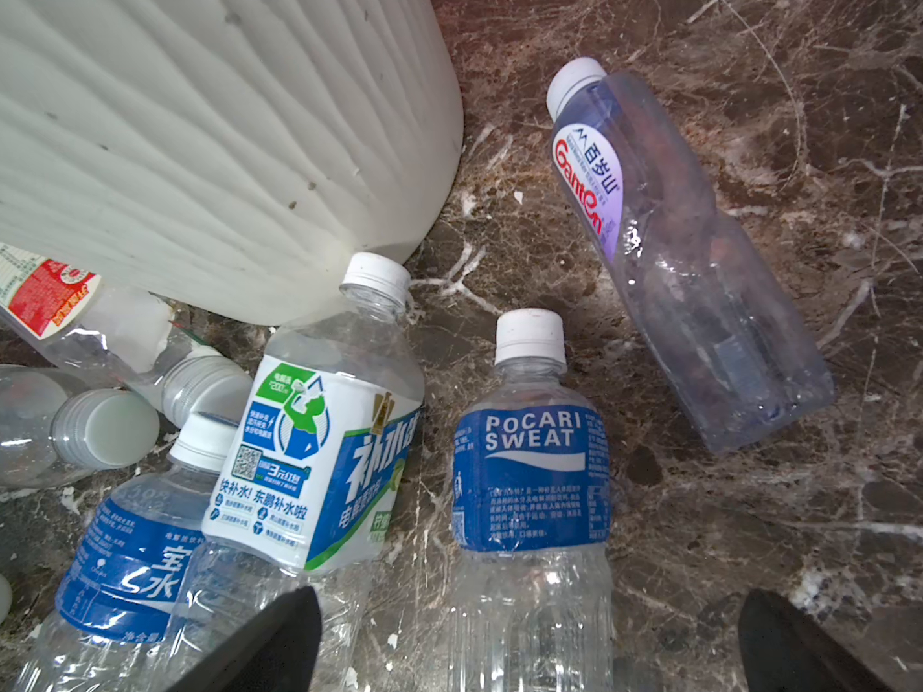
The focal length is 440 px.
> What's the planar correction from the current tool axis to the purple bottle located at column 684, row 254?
Right by 0.063 metres, up by 0.048 metres
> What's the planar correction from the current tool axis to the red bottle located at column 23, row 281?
Left by 0.264 metres, up by 0.022 metres
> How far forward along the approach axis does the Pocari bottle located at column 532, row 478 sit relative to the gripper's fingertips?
Around 0.059 metres
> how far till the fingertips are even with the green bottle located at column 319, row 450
Around 0.080 metres
